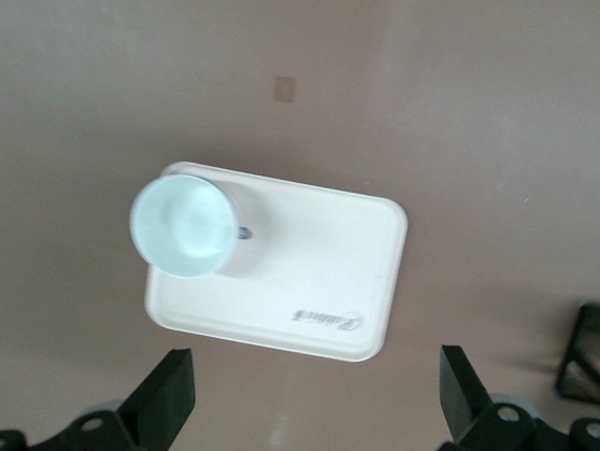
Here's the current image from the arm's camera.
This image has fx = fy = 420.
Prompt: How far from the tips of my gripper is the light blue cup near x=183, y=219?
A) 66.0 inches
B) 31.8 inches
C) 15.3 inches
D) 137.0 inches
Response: C) 15.3 inches

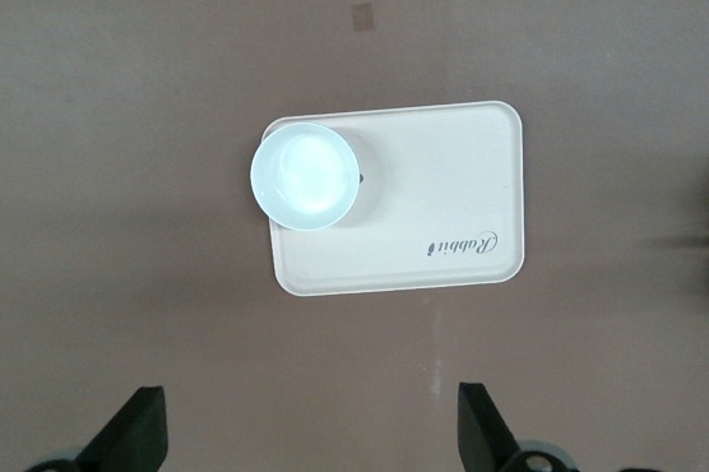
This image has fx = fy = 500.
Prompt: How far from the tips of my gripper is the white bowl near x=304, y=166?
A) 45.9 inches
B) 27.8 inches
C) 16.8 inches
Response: C) 16.8 inches

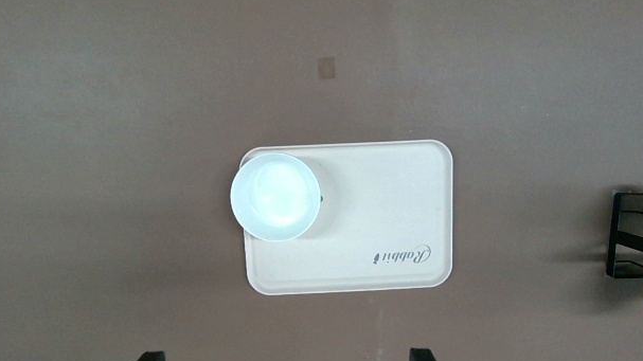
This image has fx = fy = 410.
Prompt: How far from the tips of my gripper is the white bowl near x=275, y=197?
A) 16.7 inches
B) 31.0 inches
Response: A) 16.7 inches

